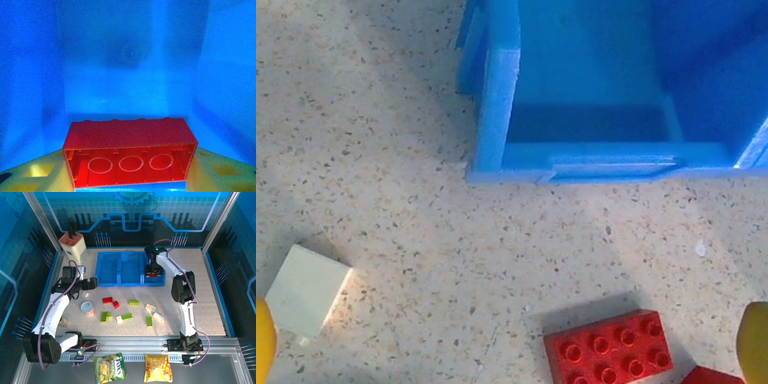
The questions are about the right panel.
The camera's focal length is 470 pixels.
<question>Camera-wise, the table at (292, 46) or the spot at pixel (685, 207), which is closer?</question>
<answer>the table at (292, 46)</answer>
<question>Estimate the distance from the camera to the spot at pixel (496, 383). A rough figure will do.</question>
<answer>10 in</answer>
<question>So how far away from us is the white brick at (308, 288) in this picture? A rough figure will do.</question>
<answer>9 in</answer>
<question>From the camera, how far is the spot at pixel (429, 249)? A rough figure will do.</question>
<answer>10 in</answer>
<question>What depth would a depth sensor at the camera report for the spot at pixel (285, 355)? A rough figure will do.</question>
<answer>9 in</answer>
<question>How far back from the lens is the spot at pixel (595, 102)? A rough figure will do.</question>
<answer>12 in</answer>
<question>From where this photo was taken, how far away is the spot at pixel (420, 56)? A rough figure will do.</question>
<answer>11 in</answer>
